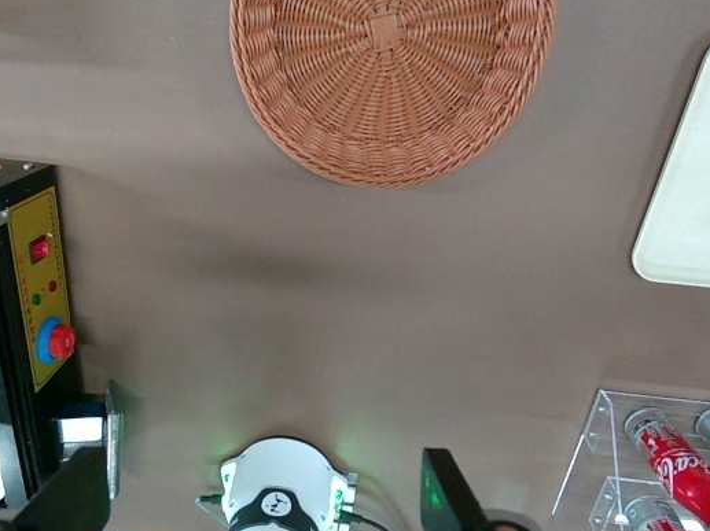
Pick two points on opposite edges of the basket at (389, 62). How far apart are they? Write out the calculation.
Actual size ≈ 28.5 cm
Opposite edges: (235, 68), (541, 68)
Size in pixels = 541 - 235 = 306 px
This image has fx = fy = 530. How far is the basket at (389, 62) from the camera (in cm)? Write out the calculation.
Distance = focal length · actual size / size in pixels = 530 · 28.5 / 306 = 49.4 cm
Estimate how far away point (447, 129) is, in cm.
54.8
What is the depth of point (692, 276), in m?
0.606
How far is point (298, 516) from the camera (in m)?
0.654
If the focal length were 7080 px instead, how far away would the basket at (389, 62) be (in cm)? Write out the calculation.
Distance = focal length · actual size / size in pixels = 7080 · 28.5 / 306 = 659.4 cm
